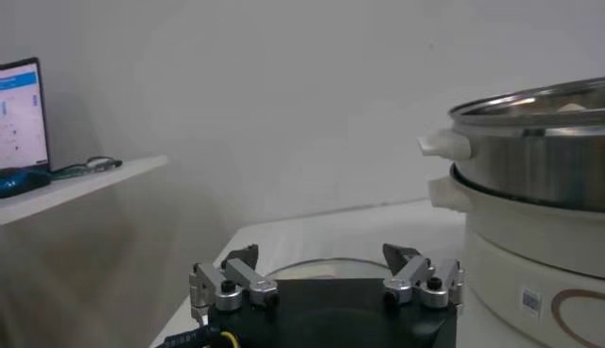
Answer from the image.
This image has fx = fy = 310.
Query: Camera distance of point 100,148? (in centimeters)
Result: 77.1 cm.
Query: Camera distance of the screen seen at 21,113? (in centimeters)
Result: 67.0 cm.
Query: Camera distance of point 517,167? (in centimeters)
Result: 25.9 cm.
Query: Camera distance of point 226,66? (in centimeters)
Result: 68.7 cm.
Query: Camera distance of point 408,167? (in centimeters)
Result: 69.3 cm.
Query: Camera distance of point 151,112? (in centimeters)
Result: 73.3 cm.
